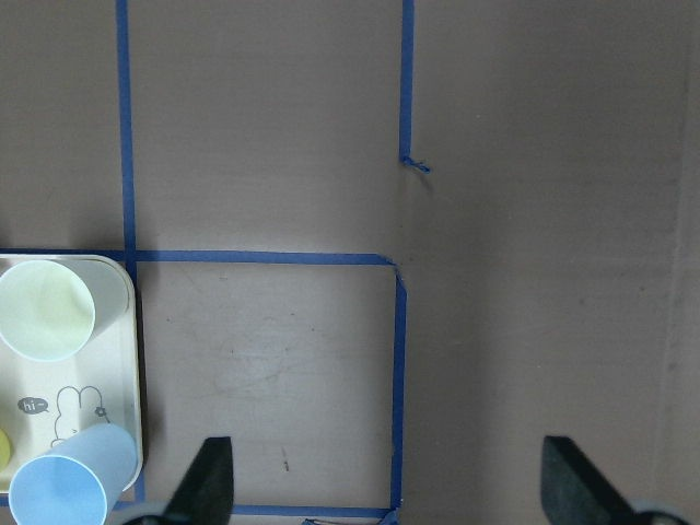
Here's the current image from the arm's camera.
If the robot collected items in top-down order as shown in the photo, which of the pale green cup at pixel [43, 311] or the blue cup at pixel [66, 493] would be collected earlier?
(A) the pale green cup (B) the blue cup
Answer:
A
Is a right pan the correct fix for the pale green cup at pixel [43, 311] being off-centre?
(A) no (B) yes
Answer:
A
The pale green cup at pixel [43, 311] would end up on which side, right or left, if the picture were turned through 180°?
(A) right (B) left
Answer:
A
